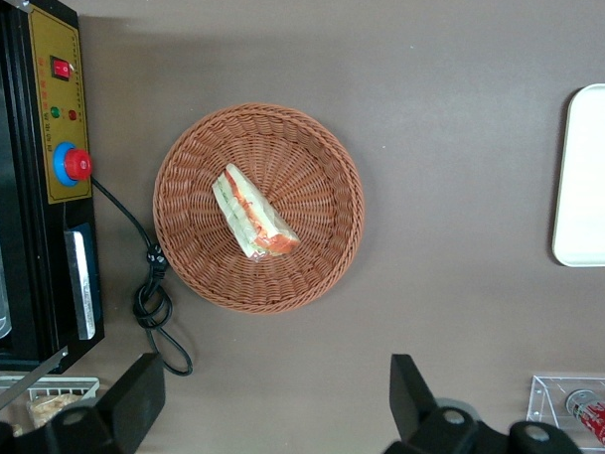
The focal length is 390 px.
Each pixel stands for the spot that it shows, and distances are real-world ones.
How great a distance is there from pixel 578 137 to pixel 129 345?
767mm

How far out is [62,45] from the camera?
0.505 metres

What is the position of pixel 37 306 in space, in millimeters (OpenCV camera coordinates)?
(-336, 101, 489)

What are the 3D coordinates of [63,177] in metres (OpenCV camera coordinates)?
(-0.309, -0.064, 0.502)

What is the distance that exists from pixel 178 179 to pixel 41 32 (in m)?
0.227

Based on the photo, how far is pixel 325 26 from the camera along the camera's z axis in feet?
1.781

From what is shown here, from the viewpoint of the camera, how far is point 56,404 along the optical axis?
2.083 feet

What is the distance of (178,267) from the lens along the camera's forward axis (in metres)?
0.551

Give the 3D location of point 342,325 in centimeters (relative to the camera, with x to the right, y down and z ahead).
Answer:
(6.5, 16.0, 62.0)

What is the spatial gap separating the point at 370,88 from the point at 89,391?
2.166ft

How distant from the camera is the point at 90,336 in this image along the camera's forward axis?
20.94 inches

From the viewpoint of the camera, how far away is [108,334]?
2.085ft

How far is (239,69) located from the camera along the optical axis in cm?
55.6

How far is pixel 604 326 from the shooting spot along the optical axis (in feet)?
1.984

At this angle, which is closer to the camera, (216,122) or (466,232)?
(216,122)

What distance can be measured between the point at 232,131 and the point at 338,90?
162mm

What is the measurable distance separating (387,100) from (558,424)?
61.2 centimetres

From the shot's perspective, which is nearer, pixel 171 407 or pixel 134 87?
pixel 134 87

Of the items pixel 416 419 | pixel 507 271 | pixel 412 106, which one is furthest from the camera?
pixel 507 271

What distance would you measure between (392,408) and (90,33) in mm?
633

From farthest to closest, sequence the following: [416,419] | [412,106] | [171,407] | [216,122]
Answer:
[171,407] > [412,106] > [216,122] > [416,419]

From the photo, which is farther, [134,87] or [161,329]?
[161,329]

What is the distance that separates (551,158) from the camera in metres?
0.562
